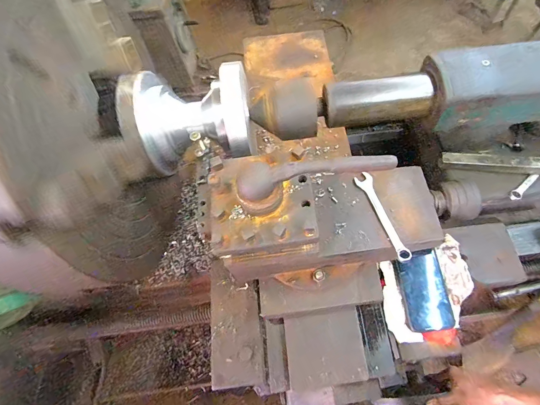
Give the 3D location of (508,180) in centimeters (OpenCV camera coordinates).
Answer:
(48.1, -4.4, 58.8)

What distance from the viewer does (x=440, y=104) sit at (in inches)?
19.18

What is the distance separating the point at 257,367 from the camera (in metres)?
0.55

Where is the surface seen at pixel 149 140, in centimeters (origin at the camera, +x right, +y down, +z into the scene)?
(-17.5, -9.2, 49.1)

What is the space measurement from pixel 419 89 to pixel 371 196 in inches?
7.78

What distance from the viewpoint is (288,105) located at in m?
0.50

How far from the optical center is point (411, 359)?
0.52m

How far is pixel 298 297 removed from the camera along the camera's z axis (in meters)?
0.53

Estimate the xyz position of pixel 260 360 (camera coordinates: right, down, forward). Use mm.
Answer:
(-13, 275, 558)

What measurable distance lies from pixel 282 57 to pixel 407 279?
22.71 inches

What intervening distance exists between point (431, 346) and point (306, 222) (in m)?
0.35

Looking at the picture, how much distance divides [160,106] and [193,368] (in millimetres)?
830

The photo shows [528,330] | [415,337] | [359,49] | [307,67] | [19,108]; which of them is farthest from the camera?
[359,49]

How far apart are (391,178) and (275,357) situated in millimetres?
358

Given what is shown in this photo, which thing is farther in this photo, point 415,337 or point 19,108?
point 415,337

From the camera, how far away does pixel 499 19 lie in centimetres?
195.5

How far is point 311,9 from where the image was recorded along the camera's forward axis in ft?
6.86

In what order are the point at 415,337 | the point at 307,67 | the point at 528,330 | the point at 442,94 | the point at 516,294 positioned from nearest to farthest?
the point at 442,94 < the point at 415,337 < the point at 307,67 < the point at 516,294 < the point at 528,330

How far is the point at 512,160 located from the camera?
1.880 feet

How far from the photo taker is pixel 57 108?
15.91 inches

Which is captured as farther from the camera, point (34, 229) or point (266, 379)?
point (266, 379)

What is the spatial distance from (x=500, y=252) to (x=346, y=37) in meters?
1.94
